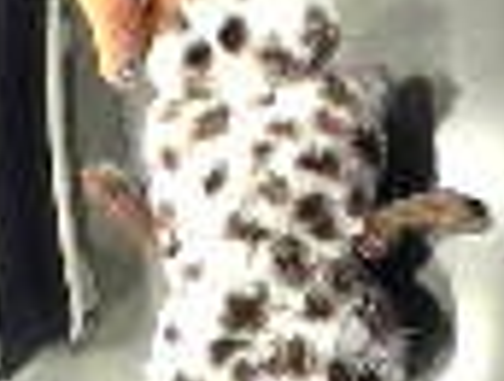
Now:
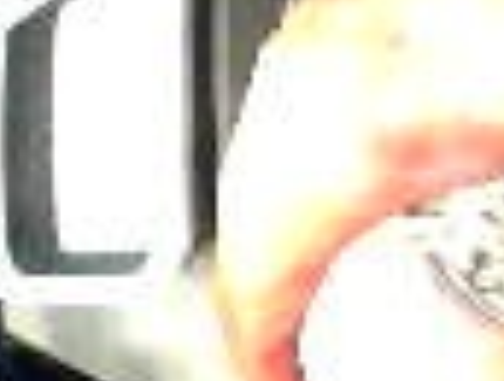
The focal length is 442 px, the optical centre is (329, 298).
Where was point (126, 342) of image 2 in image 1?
out of view
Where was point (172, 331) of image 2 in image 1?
out of view
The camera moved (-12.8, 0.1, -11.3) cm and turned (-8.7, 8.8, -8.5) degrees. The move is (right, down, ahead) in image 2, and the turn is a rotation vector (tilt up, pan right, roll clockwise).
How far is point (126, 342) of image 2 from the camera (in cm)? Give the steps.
Same point in image 1: out of view, so can't triangulate
Estimated depth: about 48.7 cm
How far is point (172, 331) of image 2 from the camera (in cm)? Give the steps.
Same point in image 1: out of view, so can't triangulate
Estimated depth: about 45.0 cm
